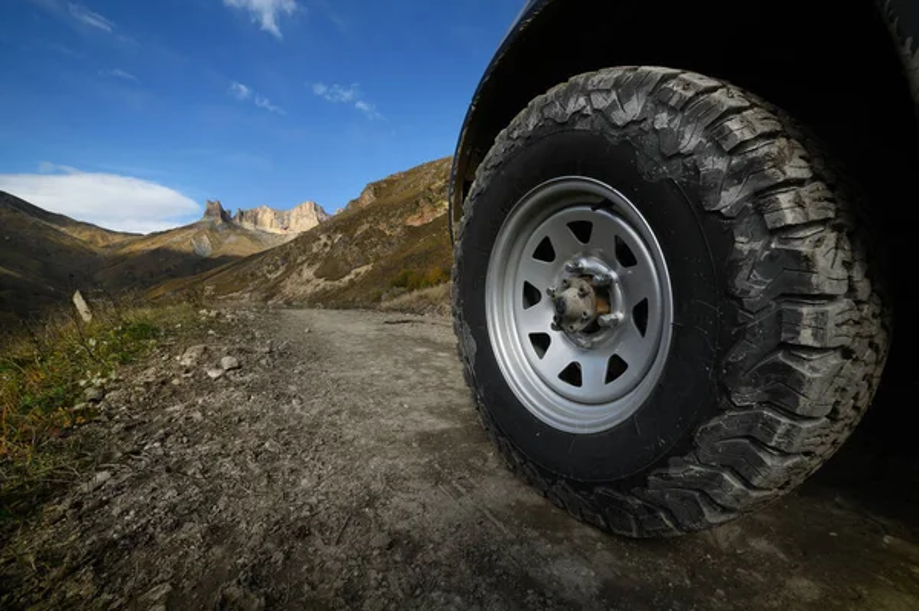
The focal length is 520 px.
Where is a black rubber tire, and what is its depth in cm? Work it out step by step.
Location: (729, 297)
Endpoints: (651, 68), (729, 518)
Size in pixels = √((729 - 651)² + (518 - 68)²) = 457 px
True size ≈ 66.0 cm
Depth = focal length · true size / size in pixels = 520 · 66.0 / 457 = 75.1 cm
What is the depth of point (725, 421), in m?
0.731
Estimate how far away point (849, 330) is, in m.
0.693
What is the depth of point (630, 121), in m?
0.841
